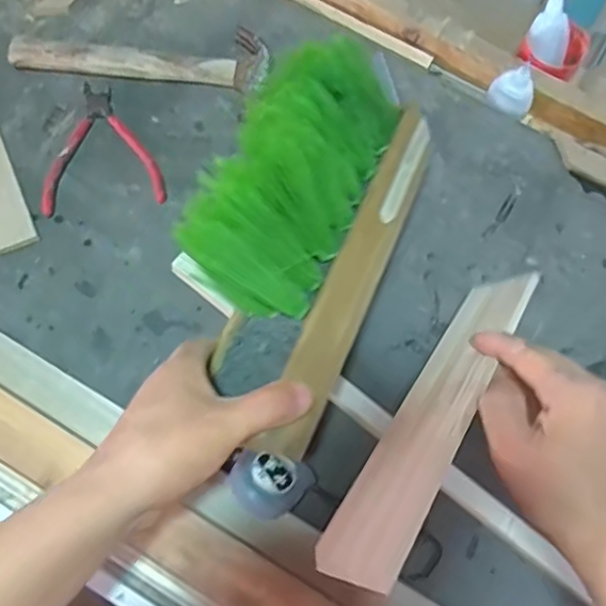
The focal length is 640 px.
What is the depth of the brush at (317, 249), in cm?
45.9
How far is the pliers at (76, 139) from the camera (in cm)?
62.8
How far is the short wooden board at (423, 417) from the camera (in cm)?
42.1
